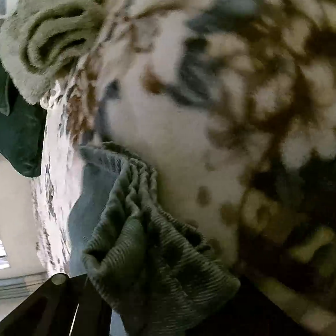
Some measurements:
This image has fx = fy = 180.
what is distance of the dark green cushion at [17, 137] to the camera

about 49.4 centimetres

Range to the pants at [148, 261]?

about 7.1 centimetres

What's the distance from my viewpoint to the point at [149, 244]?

about 7.8 centimetres

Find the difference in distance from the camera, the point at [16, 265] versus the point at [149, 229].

about 126.6 centimetres

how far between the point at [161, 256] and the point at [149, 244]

about 0.9 centimetres

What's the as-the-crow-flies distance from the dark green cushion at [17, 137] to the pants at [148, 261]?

about 71.9 centimetres

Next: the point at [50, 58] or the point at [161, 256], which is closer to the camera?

the point at [161, 256]

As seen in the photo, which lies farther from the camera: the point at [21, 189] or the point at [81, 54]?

the point at [21, 189]

